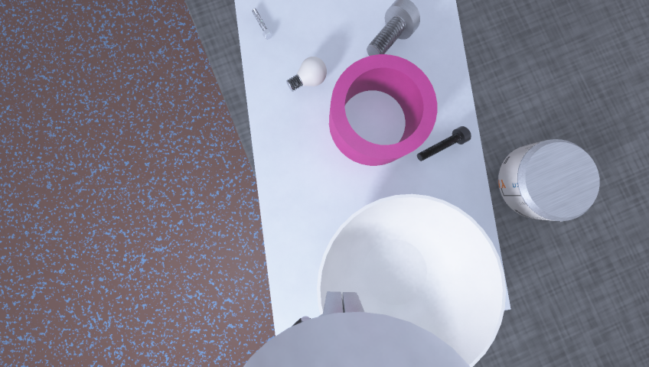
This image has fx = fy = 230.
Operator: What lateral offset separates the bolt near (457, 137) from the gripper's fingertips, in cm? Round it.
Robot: 13 centimeters to the right
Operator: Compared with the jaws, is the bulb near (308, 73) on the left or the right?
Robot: left
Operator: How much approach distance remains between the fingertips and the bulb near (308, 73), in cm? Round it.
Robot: 10 centimeters
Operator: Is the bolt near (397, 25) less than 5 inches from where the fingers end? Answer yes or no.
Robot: no
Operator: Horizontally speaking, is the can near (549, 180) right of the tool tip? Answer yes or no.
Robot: yes
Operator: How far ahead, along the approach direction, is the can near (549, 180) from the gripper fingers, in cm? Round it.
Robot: 9 centimeters
